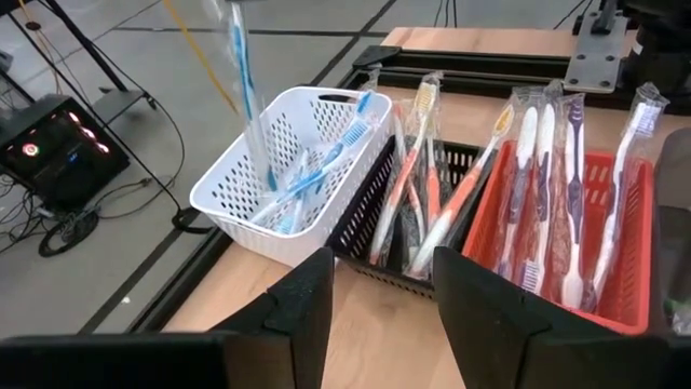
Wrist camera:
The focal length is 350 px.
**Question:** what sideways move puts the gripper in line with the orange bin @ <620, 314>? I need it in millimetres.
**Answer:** 166 millimetres right.

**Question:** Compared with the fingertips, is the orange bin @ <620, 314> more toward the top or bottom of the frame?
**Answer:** Bottom.

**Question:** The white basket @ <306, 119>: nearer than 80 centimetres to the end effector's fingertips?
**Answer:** Yes.

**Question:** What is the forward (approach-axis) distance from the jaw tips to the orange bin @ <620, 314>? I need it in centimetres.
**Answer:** 8.9 centimetres.

